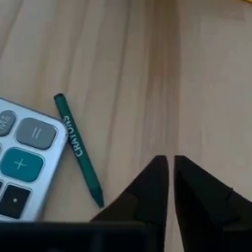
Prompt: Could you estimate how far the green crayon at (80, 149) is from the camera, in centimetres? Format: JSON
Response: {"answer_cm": 19.4}

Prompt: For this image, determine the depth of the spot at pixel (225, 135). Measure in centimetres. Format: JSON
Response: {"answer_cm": 21.3}

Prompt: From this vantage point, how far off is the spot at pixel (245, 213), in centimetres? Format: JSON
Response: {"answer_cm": 6.1}

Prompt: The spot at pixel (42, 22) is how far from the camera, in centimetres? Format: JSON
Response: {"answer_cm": 24.5}

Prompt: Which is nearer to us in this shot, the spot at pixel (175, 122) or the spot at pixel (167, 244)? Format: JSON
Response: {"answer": "spot at pixel (167, 244)"}

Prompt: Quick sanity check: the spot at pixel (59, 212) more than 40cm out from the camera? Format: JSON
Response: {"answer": false}

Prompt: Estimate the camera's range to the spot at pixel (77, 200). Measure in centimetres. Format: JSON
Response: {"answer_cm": 18.6}

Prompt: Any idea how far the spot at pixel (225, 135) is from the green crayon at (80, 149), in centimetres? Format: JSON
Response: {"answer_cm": 11.1}

